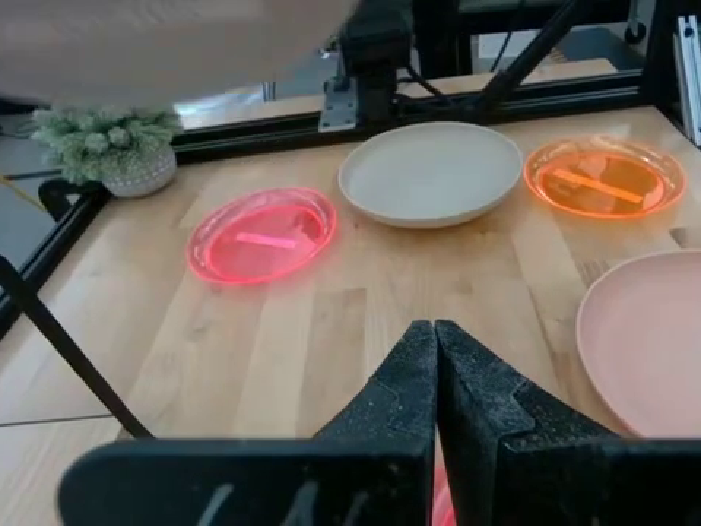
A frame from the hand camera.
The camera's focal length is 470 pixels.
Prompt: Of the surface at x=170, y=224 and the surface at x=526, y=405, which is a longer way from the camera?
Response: the surface at x=170, y=224

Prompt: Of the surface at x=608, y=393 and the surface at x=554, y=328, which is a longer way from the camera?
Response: the surface at x=554, y=328

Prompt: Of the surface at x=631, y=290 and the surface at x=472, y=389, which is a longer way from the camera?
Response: the surface at x=631, y=290

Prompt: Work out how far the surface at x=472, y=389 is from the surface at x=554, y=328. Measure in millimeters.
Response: 311 mm

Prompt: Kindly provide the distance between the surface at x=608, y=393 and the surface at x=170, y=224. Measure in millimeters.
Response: 476 mm

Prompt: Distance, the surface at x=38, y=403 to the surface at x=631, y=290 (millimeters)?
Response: 475 mm

